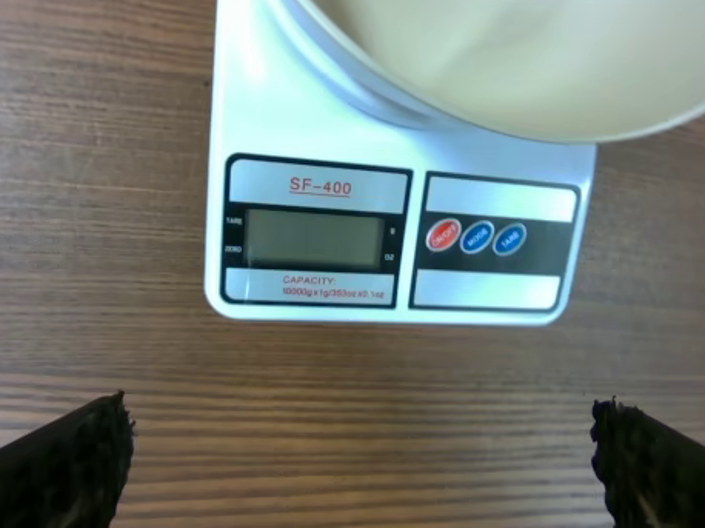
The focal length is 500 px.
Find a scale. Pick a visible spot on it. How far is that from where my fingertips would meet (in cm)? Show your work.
Where the fingertips would meet: at (368, 428), depth ≈ 9.5 cm
Scale: at (397, 214), depth ≈ 19.2 cm
Ahead = object depth − fingertip depth = 19.2 − 9.5 = 9.7 cm
Right of the fingertips ≈ 1.0 cm
Down from the fingertips ≈ -4.8 cm
Total distance = √(ahead² + right² + down²) = √(9.7² + 1.0² + (-4.8)²) = 10.9 cm
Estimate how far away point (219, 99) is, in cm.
17.1
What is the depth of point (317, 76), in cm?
17.4
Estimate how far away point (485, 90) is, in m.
0.168
